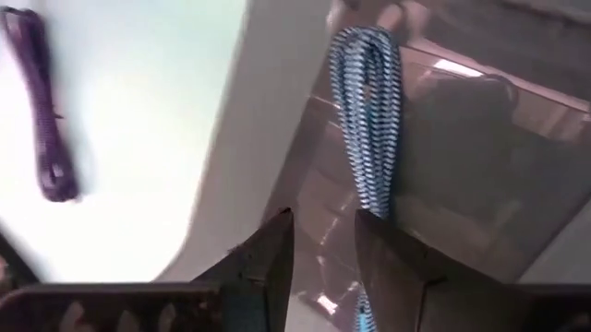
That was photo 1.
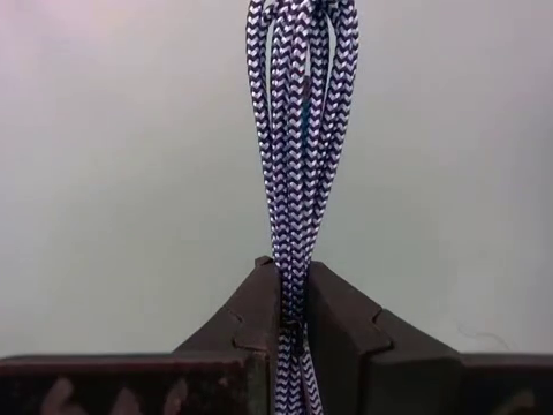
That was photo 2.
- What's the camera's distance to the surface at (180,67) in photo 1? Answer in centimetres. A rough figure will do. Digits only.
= 20
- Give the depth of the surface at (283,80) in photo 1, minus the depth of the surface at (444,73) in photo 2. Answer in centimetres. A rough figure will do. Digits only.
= -4
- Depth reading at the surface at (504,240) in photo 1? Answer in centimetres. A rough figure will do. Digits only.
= 13
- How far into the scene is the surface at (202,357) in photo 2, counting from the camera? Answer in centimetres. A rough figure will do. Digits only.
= 3
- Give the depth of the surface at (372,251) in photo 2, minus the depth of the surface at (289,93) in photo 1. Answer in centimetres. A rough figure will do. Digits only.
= 4
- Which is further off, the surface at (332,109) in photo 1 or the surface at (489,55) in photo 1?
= surface at (332,109) in photo 1
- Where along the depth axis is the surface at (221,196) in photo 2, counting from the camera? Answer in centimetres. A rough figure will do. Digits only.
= 21
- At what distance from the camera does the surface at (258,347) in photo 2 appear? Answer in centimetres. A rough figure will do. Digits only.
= 6
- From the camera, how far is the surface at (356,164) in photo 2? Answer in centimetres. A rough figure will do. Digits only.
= 21
